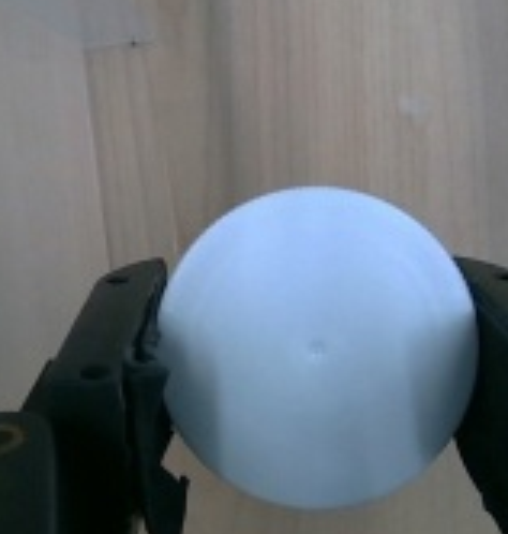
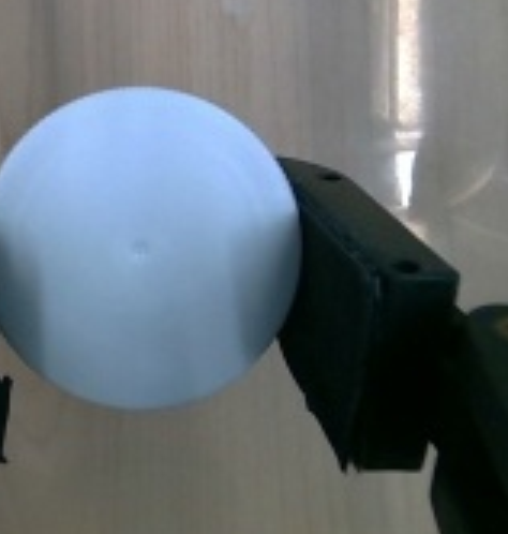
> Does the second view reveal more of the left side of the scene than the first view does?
no
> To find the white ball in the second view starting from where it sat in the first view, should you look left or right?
left
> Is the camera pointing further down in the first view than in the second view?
no
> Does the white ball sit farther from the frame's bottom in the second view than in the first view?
yes
